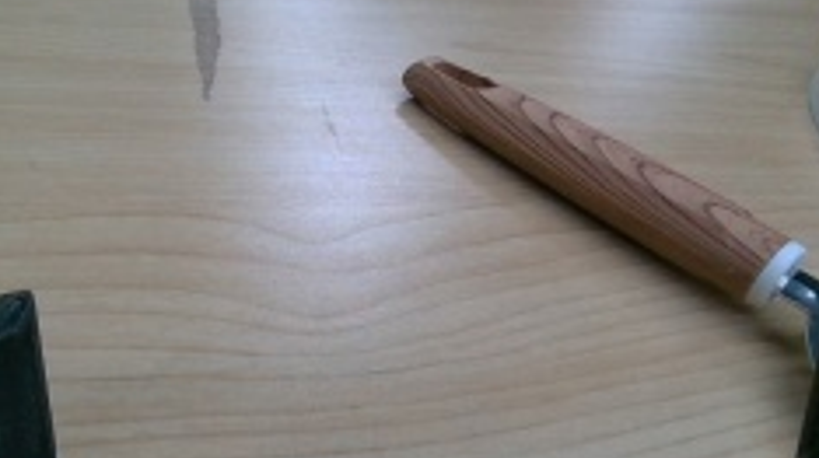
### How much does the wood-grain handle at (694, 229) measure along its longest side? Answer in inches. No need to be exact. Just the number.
5

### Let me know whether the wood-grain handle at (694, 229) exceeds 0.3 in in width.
yes

